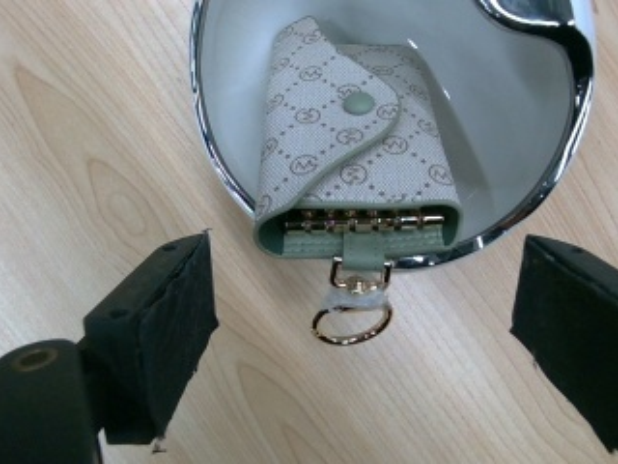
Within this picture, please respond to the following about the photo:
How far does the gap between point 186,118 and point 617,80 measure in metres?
0.24

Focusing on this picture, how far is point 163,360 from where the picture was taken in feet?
0.24

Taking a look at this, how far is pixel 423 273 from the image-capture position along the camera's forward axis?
22.2 cm

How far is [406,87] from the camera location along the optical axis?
0.16 m

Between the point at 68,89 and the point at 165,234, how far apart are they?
0.279 ft

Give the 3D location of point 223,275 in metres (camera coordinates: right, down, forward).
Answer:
(-0.043, 0.022, 0.214)

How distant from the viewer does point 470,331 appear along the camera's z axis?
0.22 m

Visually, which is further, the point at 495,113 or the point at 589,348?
the point at 495,113

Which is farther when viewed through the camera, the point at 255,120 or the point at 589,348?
the point at 255,120

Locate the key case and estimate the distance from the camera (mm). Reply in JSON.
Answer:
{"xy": [354, 163], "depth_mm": 130}

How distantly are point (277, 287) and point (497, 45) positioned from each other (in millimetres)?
144

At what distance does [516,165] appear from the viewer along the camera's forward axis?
136 mm

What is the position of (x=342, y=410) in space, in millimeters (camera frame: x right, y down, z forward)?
(18, 93, 217)

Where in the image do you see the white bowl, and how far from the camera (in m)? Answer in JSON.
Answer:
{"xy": [230, 87], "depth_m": 0.167}

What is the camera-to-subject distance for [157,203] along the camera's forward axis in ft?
0.70

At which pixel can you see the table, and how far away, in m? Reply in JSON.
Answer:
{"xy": [37, 145], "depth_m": 0.209}

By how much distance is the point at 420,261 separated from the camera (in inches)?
5.08

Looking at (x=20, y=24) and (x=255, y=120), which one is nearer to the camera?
(x=255, y=120)

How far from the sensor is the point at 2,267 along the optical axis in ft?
0.68

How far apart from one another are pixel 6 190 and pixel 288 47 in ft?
0.50
